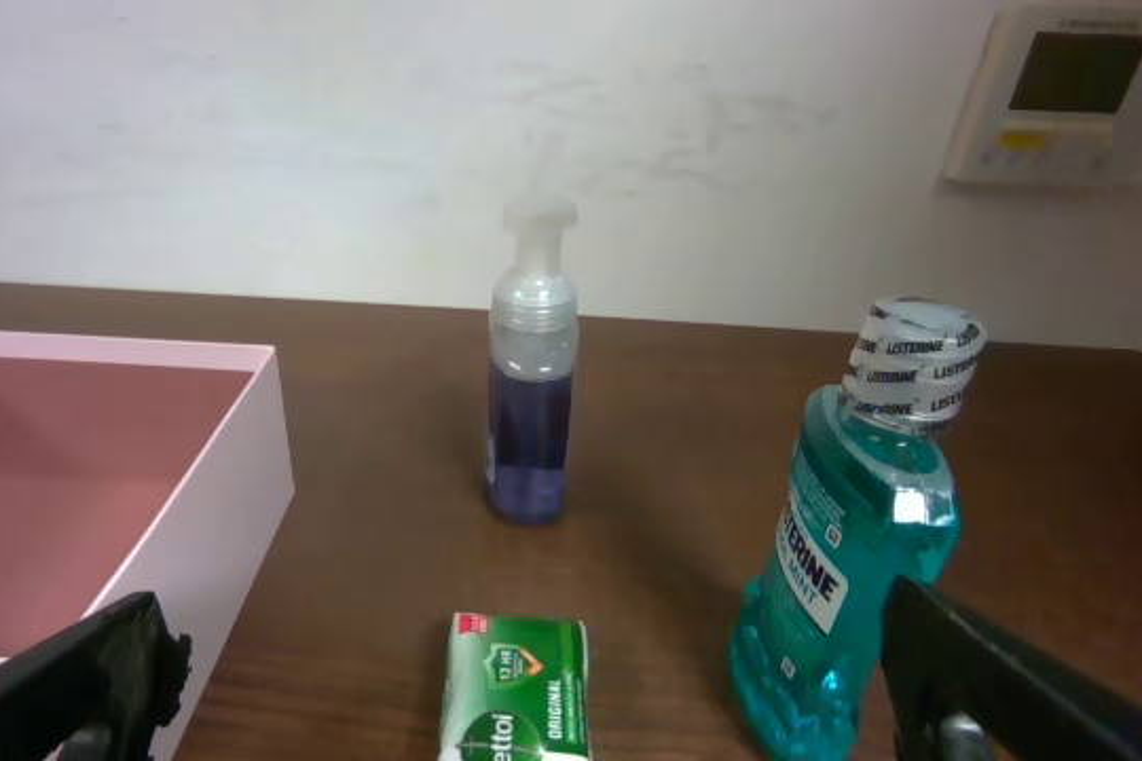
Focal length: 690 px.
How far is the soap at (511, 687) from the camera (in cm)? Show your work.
Physical span ≈ 5.1 cm
Edges: (445, 687), (584, 687)
Span in the image = 584 - 445 = 139 px
Distance = focal length · physical span / span in the image = 690 · 5.1 / 139 = 25.3 cm
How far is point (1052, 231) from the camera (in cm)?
58.2
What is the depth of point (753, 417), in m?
0.482
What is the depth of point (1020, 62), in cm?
52.2
